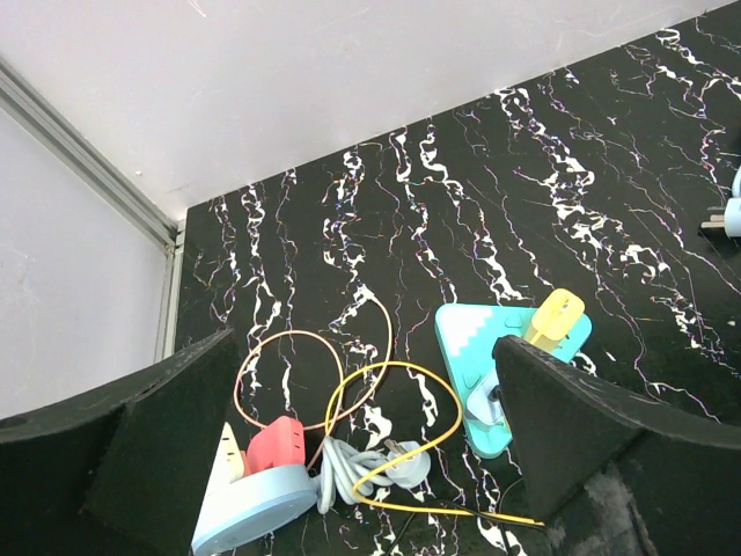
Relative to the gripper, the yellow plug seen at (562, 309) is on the right.
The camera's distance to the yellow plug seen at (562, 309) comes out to 0.349 meters.
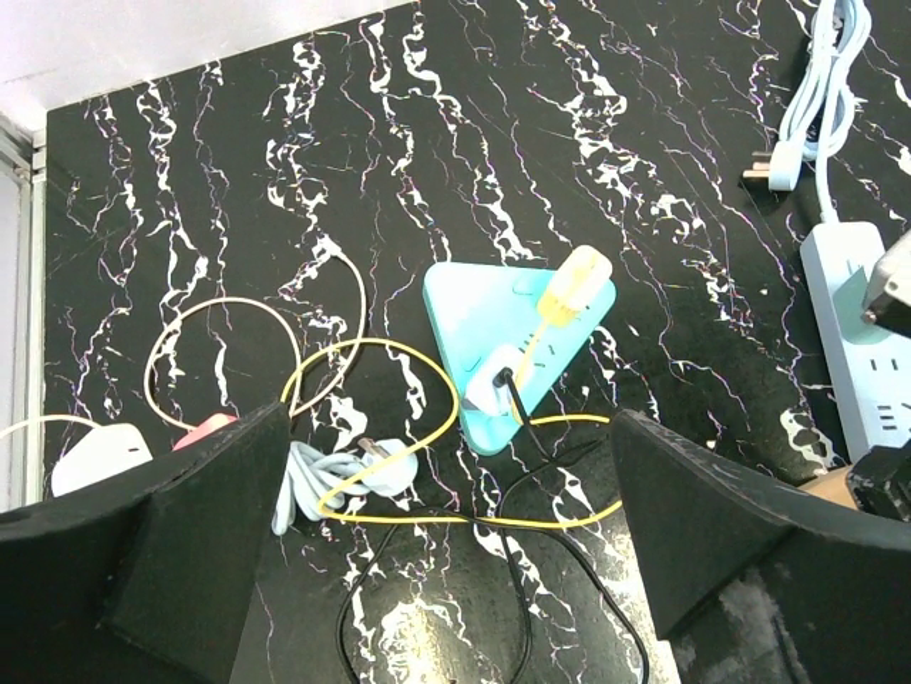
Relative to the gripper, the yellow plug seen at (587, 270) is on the right.
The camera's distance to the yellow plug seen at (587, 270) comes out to 0.343 meters.
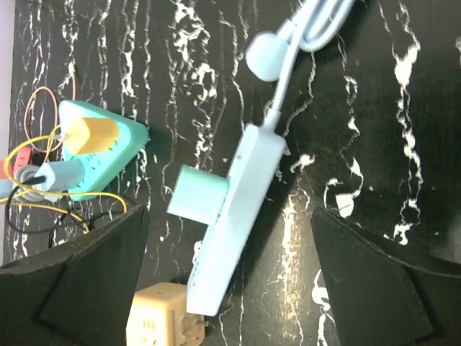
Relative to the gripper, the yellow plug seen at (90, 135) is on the left.
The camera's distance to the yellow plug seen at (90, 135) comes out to 0.294 meters.
